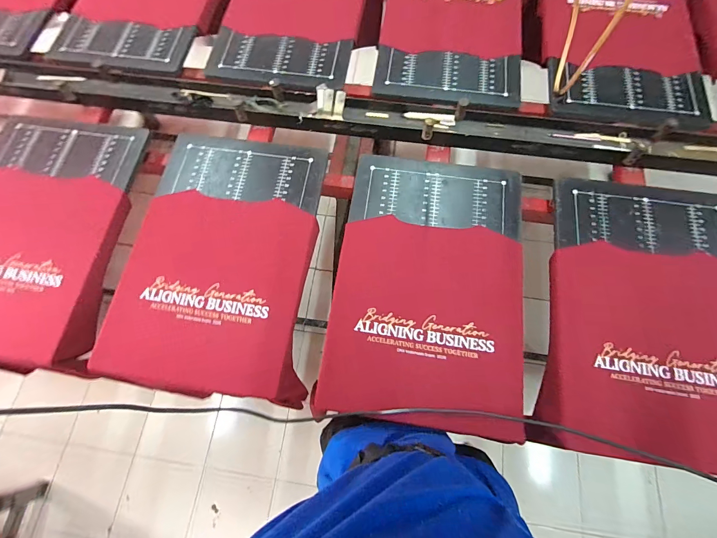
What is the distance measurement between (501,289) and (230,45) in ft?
3.427

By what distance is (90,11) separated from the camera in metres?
1.060

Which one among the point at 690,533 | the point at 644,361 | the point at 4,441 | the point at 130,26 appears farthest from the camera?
the point at 4,441

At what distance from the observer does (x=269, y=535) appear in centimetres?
30.5

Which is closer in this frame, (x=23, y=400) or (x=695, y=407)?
(x=695, y=407)

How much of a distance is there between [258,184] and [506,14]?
93.0 centimetres

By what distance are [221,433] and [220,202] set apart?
119.4 centimetres

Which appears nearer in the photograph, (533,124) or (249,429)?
(533,124)

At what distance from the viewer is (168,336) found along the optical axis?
0.721 m

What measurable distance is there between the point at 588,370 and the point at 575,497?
1169 mm

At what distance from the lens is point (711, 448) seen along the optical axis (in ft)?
2.185

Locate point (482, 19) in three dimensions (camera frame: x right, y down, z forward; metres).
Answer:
(0.388, -0.780, 1.019)

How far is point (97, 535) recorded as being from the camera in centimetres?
138.1

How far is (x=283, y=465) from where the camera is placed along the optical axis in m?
1.432

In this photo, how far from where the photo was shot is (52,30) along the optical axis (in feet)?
3.431

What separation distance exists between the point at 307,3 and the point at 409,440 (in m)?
1.344

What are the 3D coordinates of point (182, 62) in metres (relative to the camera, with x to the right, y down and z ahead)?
(-0.537, -0.630, 0.997)

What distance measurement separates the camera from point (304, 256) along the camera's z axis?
0.759 metres

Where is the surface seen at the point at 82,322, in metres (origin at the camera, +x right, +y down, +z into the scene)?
(-0.648, 0.126, 0.767)

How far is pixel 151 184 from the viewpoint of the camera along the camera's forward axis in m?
0.883

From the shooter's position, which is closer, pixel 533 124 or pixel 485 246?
pixel 485 246

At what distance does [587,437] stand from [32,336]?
5.078 feet

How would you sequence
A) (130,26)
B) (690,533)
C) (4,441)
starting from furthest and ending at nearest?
1. (4,441)
2. (690,533)
3. (130,26)
